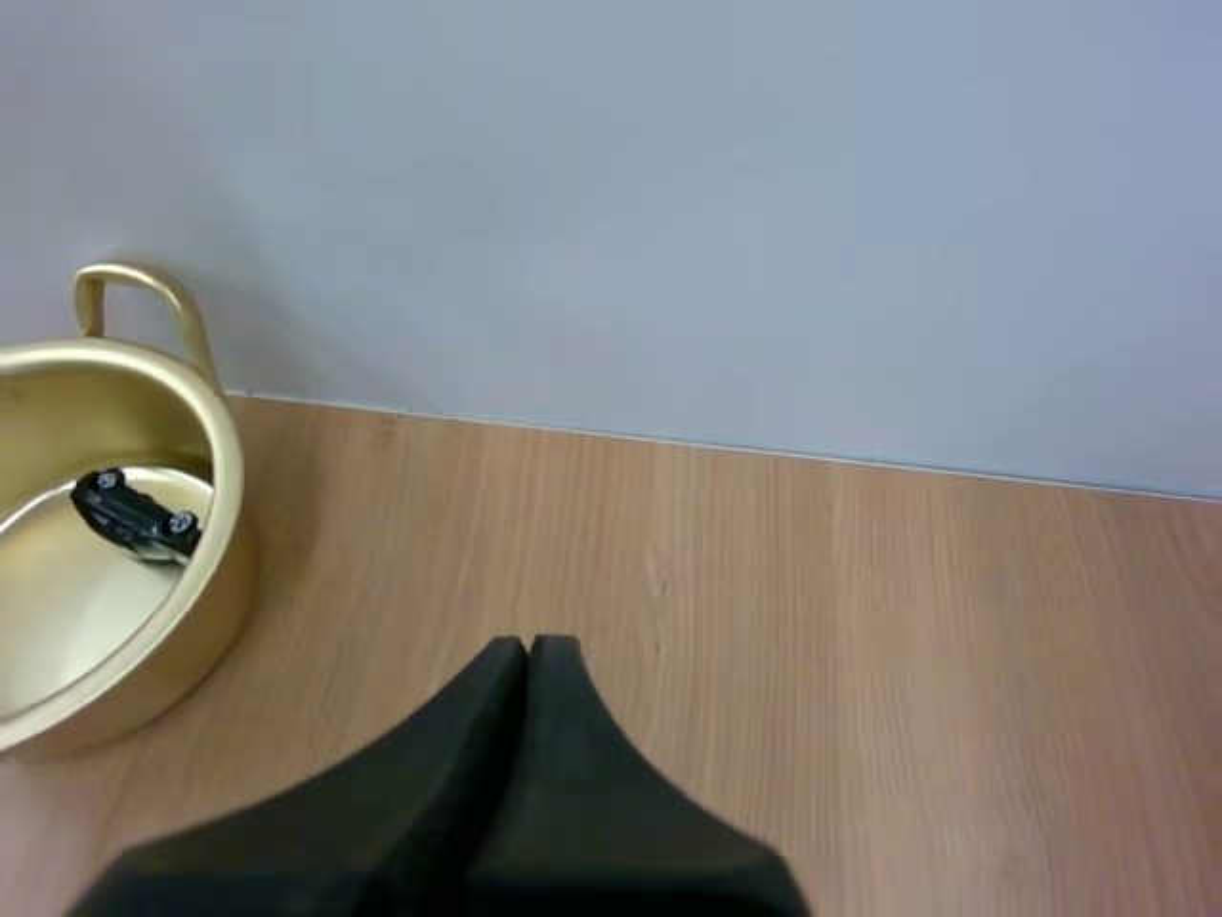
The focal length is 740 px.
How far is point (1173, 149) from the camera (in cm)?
20.4
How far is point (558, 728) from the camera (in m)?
0.085
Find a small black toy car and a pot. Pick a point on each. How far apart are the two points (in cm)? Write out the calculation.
Small black toy car: at (163, 535), depth ≈ 30.6 cm
Pot: at (107, 631), depth ≈ 30.1 cm
Gap across the image ≈ 4.4 cm
Depth gap = 30.6 − 30.1 = 0.5 cm
Total distance = √(gap across the image² + depth gap²) = √(4.4² + 0.5²) = 4.4 cm
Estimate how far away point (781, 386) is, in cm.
31.5
